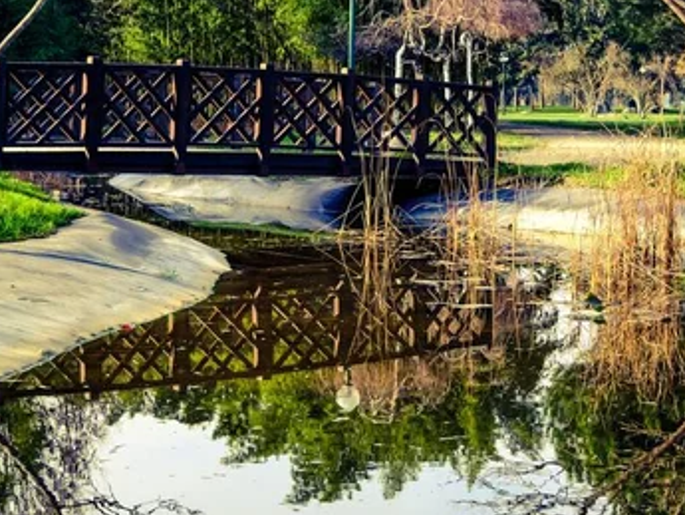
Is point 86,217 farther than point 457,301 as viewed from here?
Yes

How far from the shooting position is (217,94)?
1943 cm

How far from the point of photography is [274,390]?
9860 millimetres

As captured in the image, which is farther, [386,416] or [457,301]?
[457,301]

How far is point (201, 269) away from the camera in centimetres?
1472

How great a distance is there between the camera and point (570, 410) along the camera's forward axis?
30.6 feet

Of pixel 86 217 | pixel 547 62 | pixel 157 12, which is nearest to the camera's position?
pixel 86 217

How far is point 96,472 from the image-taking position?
25.2ft

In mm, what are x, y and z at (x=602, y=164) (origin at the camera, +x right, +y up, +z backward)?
(2751, 987, -17022)

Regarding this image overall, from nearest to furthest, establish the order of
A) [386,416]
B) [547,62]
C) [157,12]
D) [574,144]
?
[386,416], [574,144], [157,12], [547,62]

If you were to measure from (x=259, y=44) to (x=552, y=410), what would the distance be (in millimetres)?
26524

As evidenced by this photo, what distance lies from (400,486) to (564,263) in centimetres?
919

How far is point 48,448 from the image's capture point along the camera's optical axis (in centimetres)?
809

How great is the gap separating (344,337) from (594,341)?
5.96ft

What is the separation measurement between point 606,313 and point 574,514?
585 cm

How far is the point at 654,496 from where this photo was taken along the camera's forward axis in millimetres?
7390

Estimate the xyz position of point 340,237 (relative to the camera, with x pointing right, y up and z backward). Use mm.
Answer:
(-22, 216, -17518)

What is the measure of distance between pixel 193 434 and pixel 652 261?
22.3 feet

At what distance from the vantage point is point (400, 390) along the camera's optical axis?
9899 mm

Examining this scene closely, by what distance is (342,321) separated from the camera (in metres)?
12.6

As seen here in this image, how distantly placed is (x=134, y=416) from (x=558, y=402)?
250 centimetres

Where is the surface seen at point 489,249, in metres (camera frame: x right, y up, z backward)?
(1.45, 0.08, -15.96)

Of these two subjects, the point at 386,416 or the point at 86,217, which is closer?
the point at 386,416
